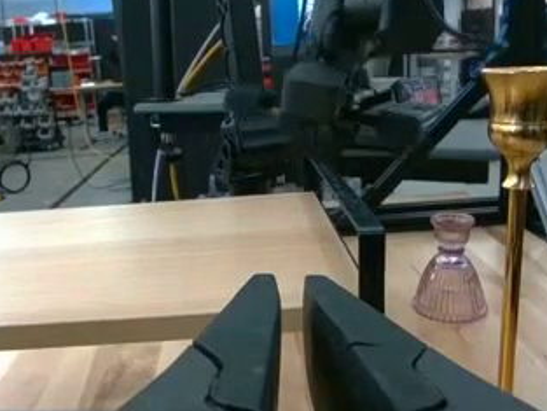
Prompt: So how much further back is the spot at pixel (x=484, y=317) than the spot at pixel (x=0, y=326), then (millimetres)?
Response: Around 359 mm

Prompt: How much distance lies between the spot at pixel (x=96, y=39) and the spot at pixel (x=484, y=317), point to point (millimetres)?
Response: Around 4139 mm

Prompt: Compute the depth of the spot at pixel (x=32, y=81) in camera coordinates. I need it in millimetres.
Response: Around 4122 mm

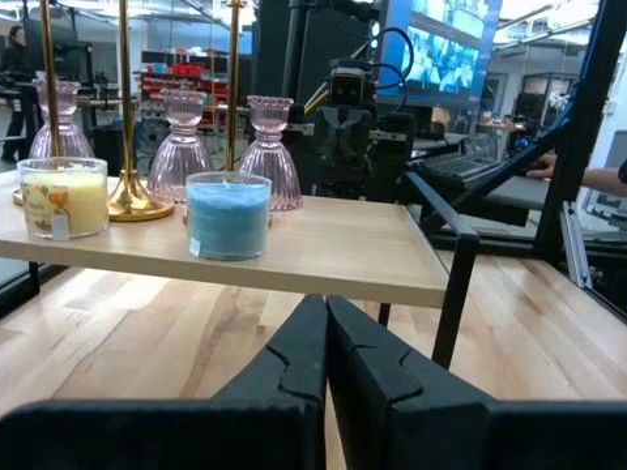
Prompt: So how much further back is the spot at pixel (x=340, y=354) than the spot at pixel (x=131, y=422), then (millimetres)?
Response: Around 51 mm

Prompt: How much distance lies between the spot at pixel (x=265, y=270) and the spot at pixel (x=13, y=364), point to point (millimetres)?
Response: Around 283 mm

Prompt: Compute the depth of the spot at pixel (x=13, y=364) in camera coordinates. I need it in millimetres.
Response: Around 385 mm

